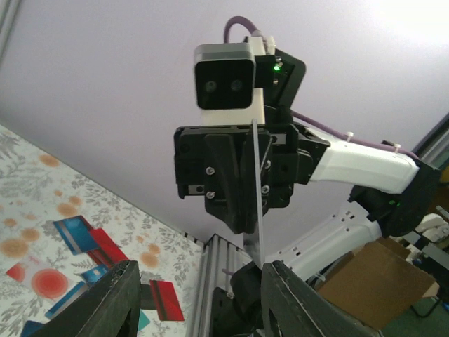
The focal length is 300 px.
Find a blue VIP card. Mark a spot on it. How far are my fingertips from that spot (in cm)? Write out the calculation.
Where the fingertips would meet: at (202, 277), depth ≈ 9.5 cm
Blue VIP card: at (71, 228), depth ≈ 58.0 cm
Ahead = object depth − fingertip depth = 58.0 − 9.5 = 48.5 cm
Right of the fingertips ≈ -24.0 cm
Down from the fingertips ≈ 8.2 cm
Total distance = √(ahead² + right² + down²) = √(48.5² + (-24.0)² + 8.2²) = 54.7 cm
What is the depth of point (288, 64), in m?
0.291
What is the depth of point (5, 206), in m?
0.537
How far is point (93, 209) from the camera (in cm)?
66.3
